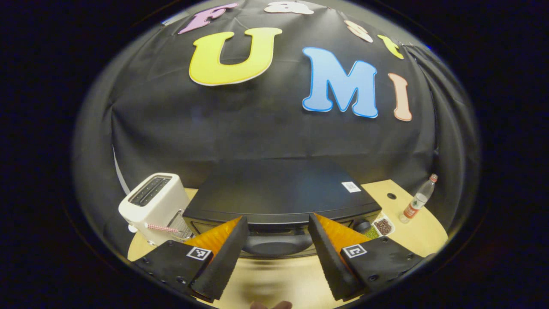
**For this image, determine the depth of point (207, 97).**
Depth: 36.2 cm.

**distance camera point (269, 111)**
41.2 cm from the camera.

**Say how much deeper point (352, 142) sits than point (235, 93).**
Just about 11.4 cm.

